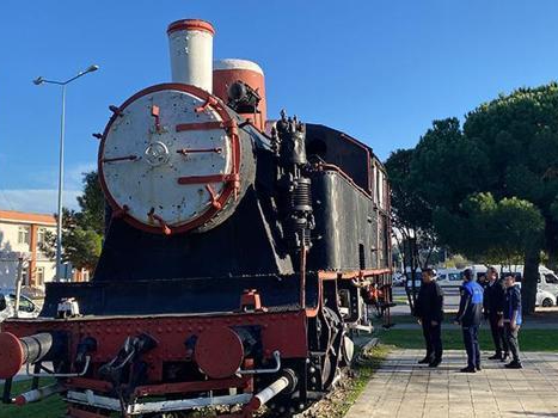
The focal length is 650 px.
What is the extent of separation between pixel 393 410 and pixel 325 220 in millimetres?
2355

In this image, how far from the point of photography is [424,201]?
23.5 m

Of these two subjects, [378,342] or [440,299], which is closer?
[440,299]

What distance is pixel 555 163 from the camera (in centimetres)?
2104

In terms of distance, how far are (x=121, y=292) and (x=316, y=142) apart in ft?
13.1

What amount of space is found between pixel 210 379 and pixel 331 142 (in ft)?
15.3

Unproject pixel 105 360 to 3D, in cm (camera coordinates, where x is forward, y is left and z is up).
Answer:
(539, 143, -125)

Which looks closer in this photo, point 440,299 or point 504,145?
point 440,299

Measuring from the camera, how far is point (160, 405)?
4948 mm

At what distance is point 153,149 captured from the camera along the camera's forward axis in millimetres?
6009

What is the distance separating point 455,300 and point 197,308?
3496 cm

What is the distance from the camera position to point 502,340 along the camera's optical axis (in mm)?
11605

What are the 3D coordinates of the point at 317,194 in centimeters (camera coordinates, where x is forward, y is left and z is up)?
(648, -38, 15)

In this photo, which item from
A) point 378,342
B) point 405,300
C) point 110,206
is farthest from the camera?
point 405,300

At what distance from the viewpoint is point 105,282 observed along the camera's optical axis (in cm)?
622

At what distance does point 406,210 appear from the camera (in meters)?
24.5

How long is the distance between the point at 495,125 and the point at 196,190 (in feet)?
60.2

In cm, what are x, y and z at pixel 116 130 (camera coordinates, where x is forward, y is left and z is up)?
(625, 155, 75)

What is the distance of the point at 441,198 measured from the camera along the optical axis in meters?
21.9

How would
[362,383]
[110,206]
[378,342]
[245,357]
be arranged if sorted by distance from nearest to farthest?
[245,357]
[110,206]
[362,383]
[378,342]

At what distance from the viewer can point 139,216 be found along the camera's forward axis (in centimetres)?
607

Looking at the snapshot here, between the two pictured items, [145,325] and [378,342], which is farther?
[378,342]

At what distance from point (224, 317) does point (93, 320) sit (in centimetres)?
115
